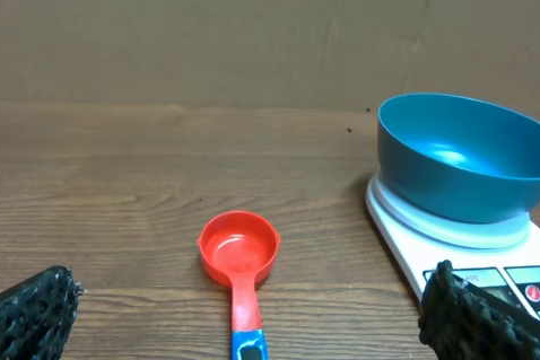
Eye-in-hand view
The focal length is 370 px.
1. The red button: offset from the fingertips, in the hand frame? Give it in centimetres. A rough figure will do.
Right by 22cm, down by 15cm and forward by 14cm.
2. Is the target, the scale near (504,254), left or right of where the fingers are?
Right.
3. fingertips—the bowl near (476,160) distance? Give it in centimetres. A rough figure will do.
Around 39cm.
4. depth from camera for the scale
Give it in centimetres. A rough figure will do.
Around 31cm.
